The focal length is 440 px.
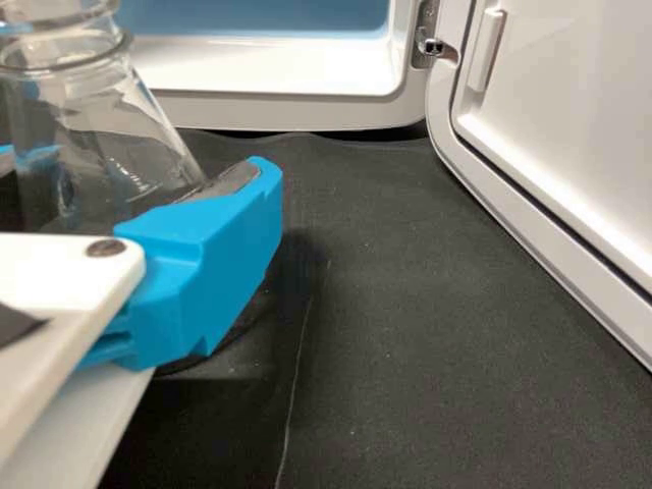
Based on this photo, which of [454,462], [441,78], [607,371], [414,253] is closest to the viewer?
[454,462]

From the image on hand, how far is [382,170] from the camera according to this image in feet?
0.844

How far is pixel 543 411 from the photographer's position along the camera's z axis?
0.153m

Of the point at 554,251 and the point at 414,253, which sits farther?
the point at 414,253

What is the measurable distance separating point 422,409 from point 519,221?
99mm

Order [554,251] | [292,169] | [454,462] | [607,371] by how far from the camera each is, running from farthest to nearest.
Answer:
[292,169]
[554,251]
[607,371]
[454,462]

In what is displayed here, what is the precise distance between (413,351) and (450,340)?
1.6cm

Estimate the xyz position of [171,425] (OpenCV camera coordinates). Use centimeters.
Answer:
(-5.1, 6.1, 15.1)

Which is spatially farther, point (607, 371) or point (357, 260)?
point (357, 260)

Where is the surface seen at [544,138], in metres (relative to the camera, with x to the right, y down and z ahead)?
(0.091, -0.044, 0.183)

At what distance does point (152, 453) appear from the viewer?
0.473 ft

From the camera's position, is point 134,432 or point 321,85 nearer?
point 134,432

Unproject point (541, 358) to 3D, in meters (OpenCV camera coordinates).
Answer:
(0.082, 0.042, 0.168)

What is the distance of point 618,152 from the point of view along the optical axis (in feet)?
0.504

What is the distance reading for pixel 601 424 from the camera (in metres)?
0.150

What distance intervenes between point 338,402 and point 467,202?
0.132 metres

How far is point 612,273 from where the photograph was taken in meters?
0.162

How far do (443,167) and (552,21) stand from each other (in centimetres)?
10.0

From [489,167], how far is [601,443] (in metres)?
0.122

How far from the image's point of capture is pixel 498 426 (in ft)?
0.491

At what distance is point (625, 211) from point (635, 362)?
0.057 m

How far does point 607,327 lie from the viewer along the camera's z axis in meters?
0.172

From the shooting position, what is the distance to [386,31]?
317mm
